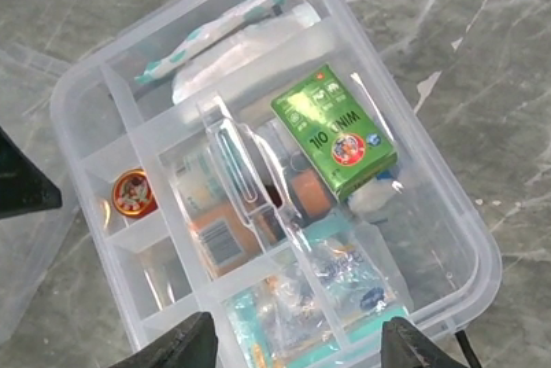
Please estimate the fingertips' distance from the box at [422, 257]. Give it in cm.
21.4 cm

